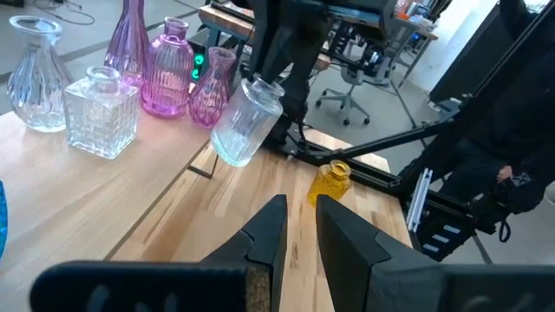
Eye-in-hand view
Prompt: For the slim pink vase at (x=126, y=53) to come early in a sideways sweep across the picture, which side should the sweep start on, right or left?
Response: left

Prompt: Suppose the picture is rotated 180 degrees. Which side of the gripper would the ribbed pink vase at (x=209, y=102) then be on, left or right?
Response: right

